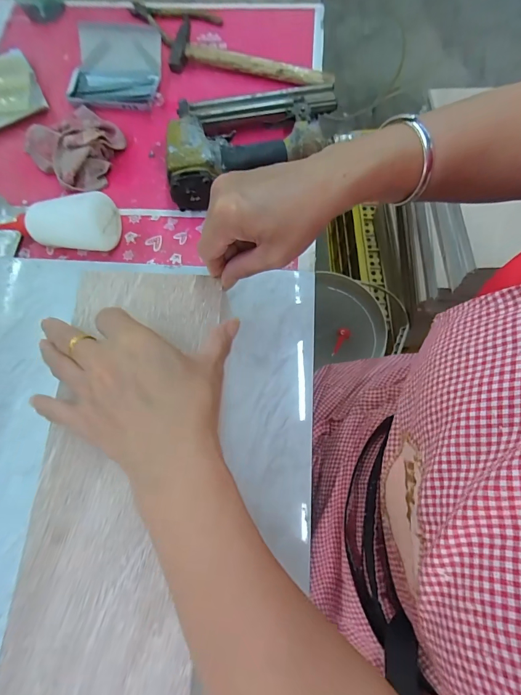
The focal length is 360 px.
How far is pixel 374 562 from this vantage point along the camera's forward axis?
30.3 centimetres

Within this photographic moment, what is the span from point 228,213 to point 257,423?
20.5 centimetres

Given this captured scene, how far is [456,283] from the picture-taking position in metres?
0.560

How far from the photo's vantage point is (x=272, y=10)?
598 mm

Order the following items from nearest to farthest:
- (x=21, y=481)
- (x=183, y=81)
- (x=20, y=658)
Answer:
1. (x=20, y=658)
2. (x=21, y=481)
3. (x=183, y=81)

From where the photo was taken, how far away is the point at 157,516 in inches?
7.13

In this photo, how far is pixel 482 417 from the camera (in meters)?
0.172

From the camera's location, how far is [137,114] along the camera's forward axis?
0.527 m

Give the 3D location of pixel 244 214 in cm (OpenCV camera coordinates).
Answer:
(-1.1, -9.4, 25.2)

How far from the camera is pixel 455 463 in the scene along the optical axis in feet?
0.582

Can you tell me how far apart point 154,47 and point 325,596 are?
29.37 inches

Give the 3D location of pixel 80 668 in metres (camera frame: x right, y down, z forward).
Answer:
(-0.115, 0.206, 0.230)

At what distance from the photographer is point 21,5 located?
0.580 metres

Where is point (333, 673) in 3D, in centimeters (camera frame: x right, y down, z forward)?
(3.3, 14.5, 16.0)

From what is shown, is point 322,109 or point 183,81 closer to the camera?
point 322,109

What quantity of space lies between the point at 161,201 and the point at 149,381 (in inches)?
13.25

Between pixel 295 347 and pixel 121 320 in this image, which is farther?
pixel 295 347

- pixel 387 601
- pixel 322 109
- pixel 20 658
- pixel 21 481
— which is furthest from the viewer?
pixel 322 109

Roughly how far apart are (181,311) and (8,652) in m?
0.259

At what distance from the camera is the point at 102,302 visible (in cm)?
30.8

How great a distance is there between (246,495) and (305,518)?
60 millimetres

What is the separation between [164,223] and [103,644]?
41.9cm
